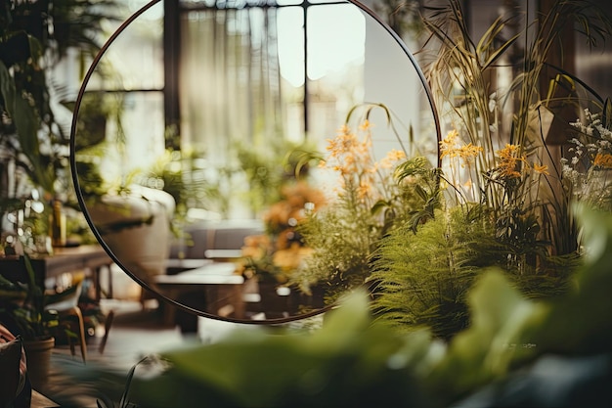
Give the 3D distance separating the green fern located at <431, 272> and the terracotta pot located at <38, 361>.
That's roughly 1.97 metres.
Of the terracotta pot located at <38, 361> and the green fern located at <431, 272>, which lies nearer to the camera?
That would be the green fern.
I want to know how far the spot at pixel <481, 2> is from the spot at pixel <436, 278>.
Close to 2.47 metres.
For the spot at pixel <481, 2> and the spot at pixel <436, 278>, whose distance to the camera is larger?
It would be the spot at pixel <481, 2>.
